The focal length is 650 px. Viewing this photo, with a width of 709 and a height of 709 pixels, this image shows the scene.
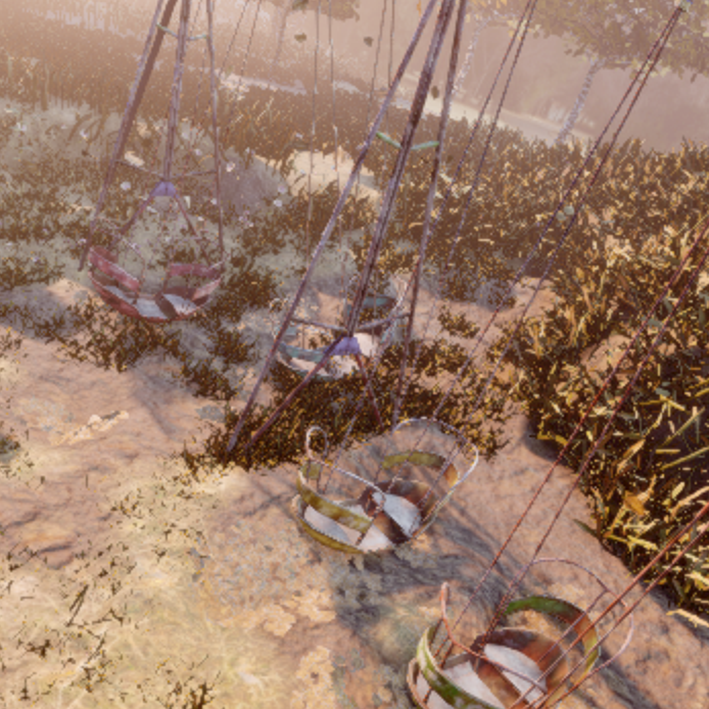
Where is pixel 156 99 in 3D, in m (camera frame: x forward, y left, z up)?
(21.78, 6.35, 7.85)

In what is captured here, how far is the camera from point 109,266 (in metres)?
10.5

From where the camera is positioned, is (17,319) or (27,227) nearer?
(17,319)

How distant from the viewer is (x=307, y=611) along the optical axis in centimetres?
694

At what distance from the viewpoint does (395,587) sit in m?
7.64

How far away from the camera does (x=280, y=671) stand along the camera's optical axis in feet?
19.8

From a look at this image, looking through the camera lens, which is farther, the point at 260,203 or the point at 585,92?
the point at 585,92

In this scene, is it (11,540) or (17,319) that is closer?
(11,540)

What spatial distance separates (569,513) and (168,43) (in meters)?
37.6

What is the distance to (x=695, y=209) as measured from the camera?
1806 cm

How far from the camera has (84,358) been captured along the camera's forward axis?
992 centimetres

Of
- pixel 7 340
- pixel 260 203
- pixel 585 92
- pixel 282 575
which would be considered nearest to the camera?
pixel 282 575

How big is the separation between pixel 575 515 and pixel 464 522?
182cm

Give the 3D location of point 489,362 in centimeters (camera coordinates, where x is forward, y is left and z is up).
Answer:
(1447, -287, -29)

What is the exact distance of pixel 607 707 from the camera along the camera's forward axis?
22.7 feet

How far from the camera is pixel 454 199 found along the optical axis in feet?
66.5

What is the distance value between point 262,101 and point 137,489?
77.6ft

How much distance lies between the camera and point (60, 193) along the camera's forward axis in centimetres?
1595

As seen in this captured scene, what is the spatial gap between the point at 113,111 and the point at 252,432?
48.5 feet

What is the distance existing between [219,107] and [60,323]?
13.6 meters

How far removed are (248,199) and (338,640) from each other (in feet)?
44.6

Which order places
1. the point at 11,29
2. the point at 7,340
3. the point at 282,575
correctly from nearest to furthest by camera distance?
1. the point at 282,575
2. the point at 7,340
3. the point at 11,29

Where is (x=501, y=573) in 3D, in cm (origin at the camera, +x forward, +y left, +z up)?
(828, -190, -288)
